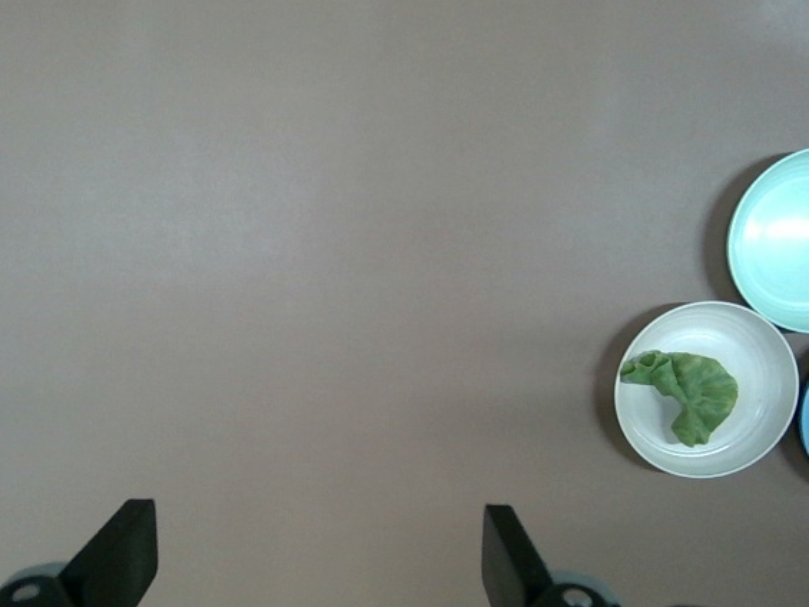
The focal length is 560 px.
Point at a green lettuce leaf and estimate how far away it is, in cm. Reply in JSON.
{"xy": [696, 380], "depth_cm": 61.4}
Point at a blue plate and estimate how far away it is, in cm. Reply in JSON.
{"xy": [769, 226], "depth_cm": 59.7}
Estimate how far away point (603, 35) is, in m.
0.591
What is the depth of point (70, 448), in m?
0.663
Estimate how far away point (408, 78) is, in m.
0.603
